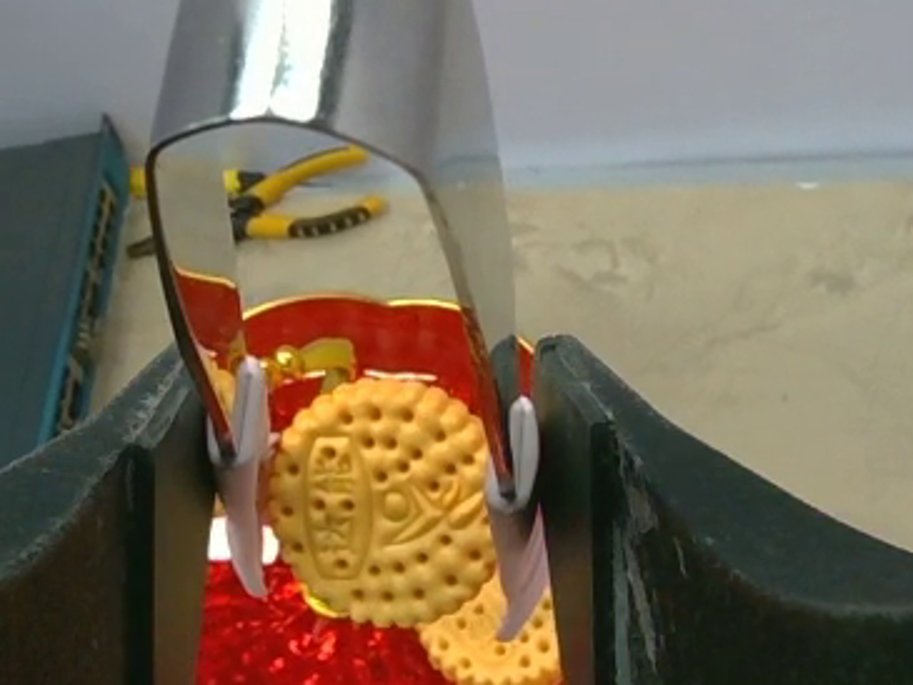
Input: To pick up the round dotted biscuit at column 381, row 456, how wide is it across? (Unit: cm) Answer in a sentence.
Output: The width across the round dotted biscuit at column 381, row 456 works out to 2.6 cm.
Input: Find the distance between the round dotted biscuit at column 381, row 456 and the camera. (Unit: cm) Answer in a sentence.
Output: The z-distance from the camera to the round dotted biscuit at column 381, row 456 is 12.9 cm.
